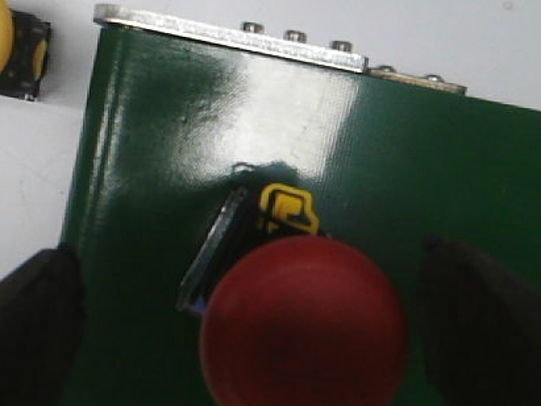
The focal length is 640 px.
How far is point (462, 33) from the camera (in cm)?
26.8
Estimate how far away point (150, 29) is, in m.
0.185
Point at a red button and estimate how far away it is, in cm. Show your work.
Pixel: (304, 339)
Edge pixels: (200, 342), (406, 342)
Apparent size = 406 - 200 = 206 px
Real size ~ 3.6 cm
Distance from the camera = focal length * real size / apparent size = 640 * 3.6 / 206 = 11.2 cm
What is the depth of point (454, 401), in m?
0.105
